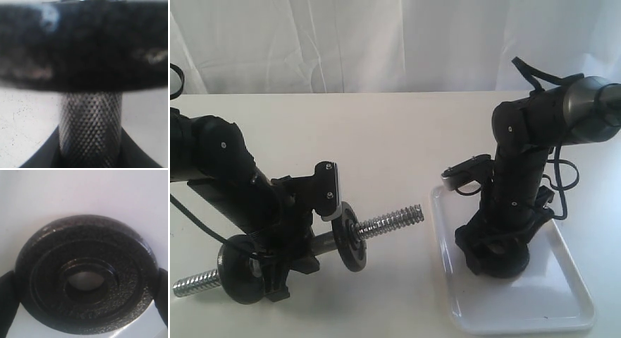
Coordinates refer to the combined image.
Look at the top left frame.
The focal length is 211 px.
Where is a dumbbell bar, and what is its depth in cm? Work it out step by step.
Position in the image: (90, 130)
Edges: (59, 143), (120, 143)
Size in the image = 120 − 59 = 61 px
Real size ≈ 2.5 cm
Depth = focal length × real size ÷ size in the image = 211 × 2.5 ÷ 61 = 8.6 cm
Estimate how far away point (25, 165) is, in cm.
7.6
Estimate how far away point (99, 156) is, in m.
0.083
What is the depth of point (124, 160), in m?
0.079
